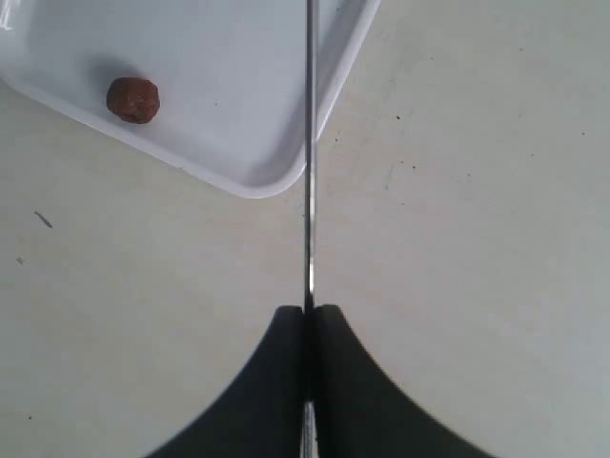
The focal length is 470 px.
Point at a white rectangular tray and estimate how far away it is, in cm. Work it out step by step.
Pixel: (223, 59)
Edge pixels: (33, 98), (303, 98)
Apparent size = 303 - 33 = 270 px
Physical size: about 15.3 cm
Depth = focal length * physical size / apparent size = 470 * 15.3 / 270 = 26.6 cm
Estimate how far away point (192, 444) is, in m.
0.063
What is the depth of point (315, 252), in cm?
26.3
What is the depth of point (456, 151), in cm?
24.4
